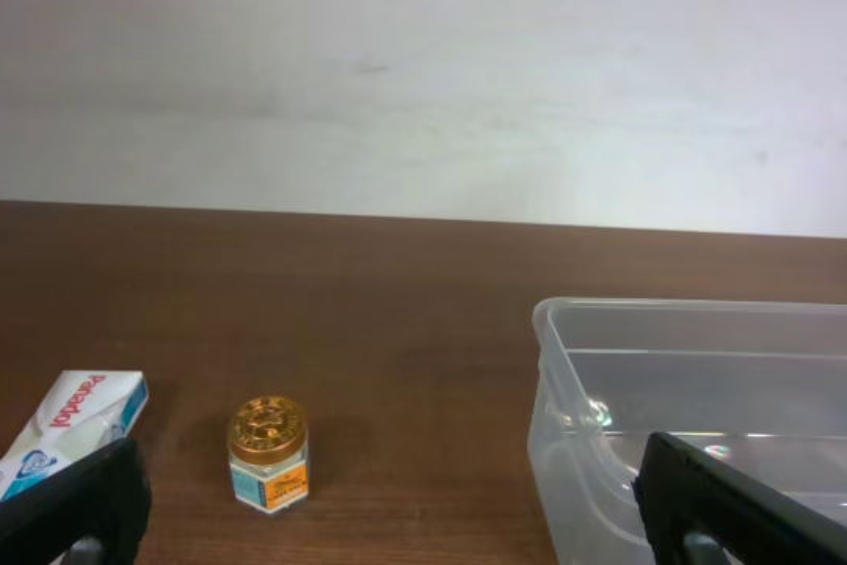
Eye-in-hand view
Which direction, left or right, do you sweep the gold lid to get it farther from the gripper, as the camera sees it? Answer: left
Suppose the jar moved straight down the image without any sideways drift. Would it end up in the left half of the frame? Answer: yes
